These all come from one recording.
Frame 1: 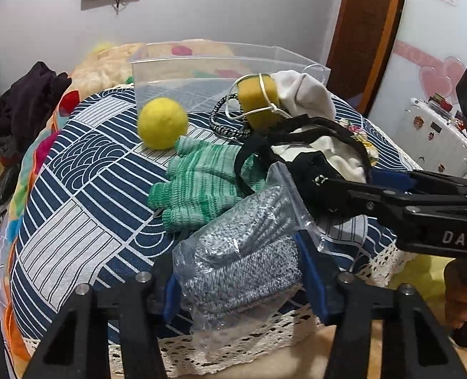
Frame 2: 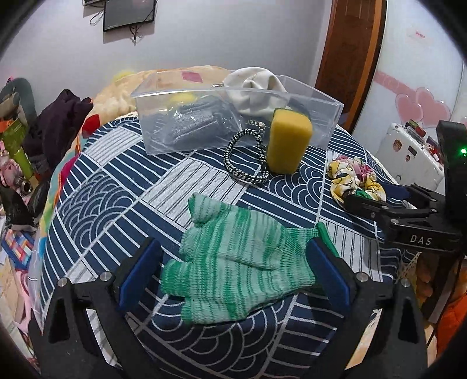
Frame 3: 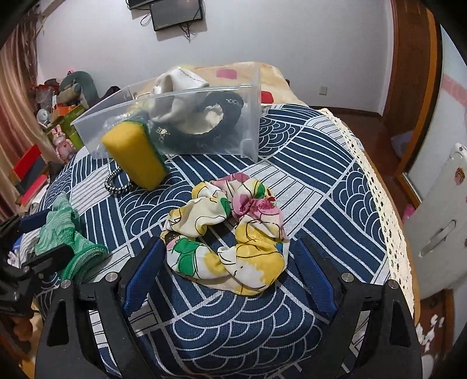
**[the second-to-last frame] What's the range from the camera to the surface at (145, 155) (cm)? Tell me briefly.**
18.0 cm or so.

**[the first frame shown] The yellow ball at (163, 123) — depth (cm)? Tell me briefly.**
17.5 cm or so.

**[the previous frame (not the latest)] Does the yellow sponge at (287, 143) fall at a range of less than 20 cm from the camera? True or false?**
true

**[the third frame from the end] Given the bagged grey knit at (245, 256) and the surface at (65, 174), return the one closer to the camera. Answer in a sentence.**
I'd say the bagged grey knit at (245, 256).

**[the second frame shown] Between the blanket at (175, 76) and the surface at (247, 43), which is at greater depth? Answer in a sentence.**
The surface at (247, 43) lies farther out.

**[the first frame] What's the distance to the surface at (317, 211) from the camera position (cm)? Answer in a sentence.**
That's 14.6 cm.

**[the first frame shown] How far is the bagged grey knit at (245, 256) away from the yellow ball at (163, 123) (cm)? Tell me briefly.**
About 13.4 cm, straight-line.

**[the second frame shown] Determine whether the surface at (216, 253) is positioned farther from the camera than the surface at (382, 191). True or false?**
false

